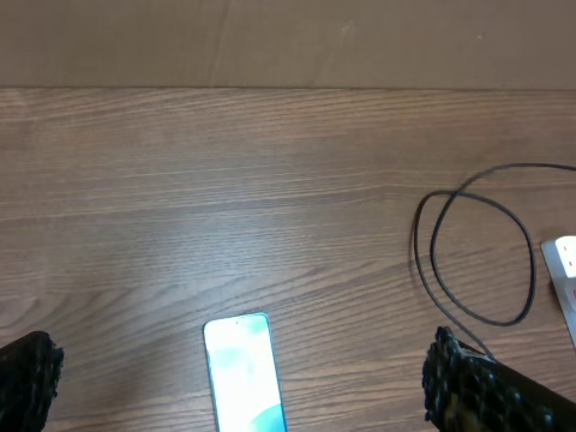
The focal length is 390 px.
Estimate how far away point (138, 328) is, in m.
0.43
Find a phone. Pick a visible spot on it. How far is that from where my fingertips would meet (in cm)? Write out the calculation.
Where the fingertips would meet: pixel (243, 354), depth ≈ 9.5 cm
Phone: pixel (237, 336), depth ≈ 44.3 cm
Ahead = object depth − fingertip depth = 44.3 − 9.5 = 34.8 cm
Right of the fingertips ≈ -1.1 cm
Down from the fingertips ≈ 10.2 cm
Straight-line distance = √(ahead² + right² + down²) = √(34.8² + (-1.1)² + 10.2²) = 36.3 cm
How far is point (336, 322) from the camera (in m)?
0.48
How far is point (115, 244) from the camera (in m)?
0.45
